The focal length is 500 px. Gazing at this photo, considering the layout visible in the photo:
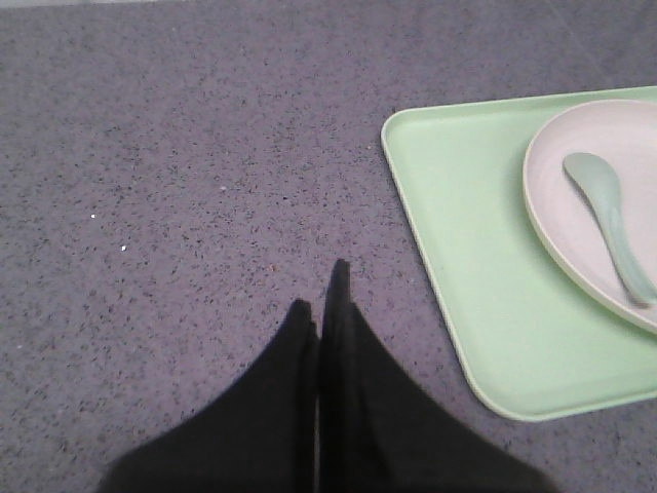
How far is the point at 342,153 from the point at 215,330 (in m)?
0.181

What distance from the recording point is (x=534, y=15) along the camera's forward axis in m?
0.558

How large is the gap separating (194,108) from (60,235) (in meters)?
0.155

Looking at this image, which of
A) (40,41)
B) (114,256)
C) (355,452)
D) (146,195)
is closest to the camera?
(355,452)

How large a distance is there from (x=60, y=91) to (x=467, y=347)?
0.395 meters

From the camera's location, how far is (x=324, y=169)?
0.408 m

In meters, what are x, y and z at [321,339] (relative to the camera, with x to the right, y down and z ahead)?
(-0.002, 0.028, 0.121)

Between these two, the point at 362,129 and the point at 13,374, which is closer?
the point at 13,374

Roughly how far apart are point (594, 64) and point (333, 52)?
0.866 ft

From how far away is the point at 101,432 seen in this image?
0.928 feet

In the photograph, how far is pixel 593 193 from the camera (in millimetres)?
382

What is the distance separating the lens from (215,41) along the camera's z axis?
0.498 m

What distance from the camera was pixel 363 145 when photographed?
0.427 metres

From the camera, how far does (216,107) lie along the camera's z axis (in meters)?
0.443

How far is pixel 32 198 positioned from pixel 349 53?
30.9cm

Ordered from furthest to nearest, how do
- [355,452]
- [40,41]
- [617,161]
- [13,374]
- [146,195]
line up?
1. [40,41]
2. [617,161]
3. [146,195]
4. [13,374]
5. [355,452]

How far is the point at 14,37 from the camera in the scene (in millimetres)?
482

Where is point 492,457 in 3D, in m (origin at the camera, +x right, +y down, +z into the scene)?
(0.020, 0.029, 0.064)

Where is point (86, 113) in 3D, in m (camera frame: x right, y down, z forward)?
(-0.205, -0.093, 0.429)

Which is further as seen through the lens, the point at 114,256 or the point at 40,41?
the point at 40,41

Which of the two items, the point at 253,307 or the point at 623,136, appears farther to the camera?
the point at 623,136

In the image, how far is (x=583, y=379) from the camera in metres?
0.313

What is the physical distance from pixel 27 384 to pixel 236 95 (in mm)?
279
